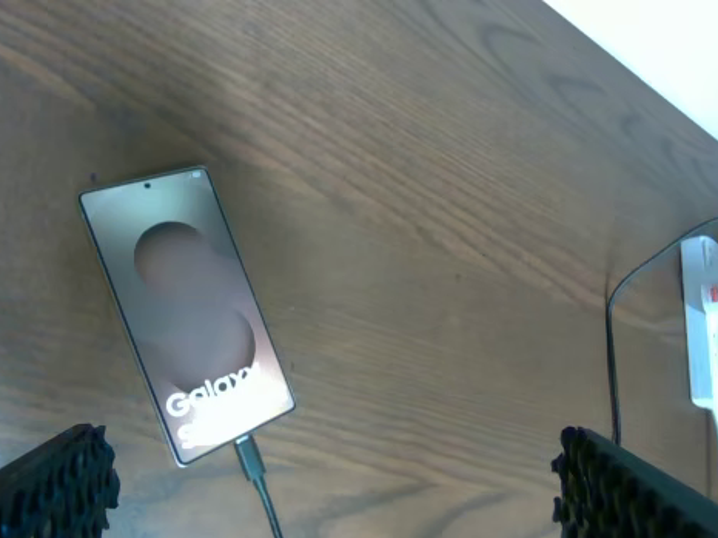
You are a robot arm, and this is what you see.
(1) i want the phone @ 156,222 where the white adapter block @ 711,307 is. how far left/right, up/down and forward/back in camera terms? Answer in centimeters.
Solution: right by 53.5 cm, down by 6.6 cm and forward by 29.2 cm
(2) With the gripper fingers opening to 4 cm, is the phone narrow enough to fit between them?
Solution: nope
